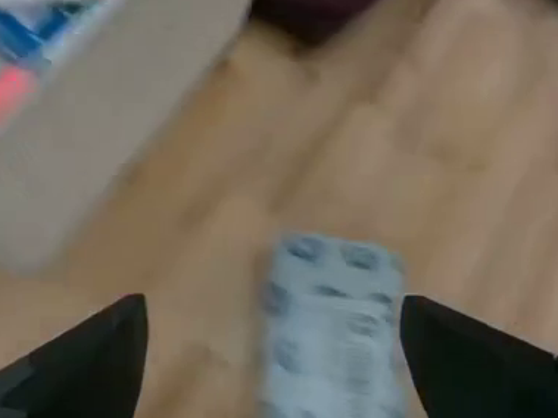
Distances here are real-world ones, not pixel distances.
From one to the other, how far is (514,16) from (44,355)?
0.66 m

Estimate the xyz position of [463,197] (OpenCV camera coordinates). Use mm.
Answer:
(181, -10, 495)

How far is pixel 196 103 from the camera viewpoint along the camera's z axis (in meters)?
0.47

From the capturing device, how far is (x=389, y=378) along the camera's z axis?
0.36 metres

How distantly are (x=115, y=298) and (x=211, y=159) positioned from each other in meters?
0.16

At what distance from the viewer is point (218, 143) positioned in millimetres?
461

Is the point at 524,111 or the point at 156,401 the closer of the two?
the point at 156,401

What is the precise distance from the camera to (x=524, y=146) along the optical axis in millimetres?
532

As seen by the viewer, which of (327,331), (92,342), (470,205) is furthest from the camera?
(470,205)

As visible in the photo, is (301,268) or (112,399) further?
(301,268)

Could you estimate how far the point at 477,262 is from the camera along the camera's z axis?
1.550 ft

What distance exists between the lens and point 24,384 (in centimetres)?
6.0

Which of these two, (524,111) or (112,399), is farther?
(524,111)

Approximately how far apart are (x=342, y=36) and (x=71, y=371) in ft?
1.72

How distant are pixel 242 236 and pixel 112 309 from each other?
33.8 cm

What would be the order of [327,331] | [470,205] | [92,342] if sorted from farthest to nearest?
[470,205]
[327,331]
[92,342]

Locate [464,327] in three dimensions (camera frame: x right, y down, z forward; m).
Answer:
(0.033, 0.022, 0.089)

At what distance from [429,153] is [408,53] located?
0.12 metres

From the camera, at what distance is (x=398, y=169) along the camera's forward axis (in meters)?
0.49

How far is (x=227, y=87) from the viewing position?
0.49 metres

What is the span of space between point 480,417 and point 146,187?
0.38 metres

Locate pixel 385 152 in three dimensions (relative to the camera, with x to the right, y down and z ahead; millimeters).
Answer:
(105, -56, 496)

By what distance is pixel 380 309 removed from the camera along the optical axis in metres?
0.38
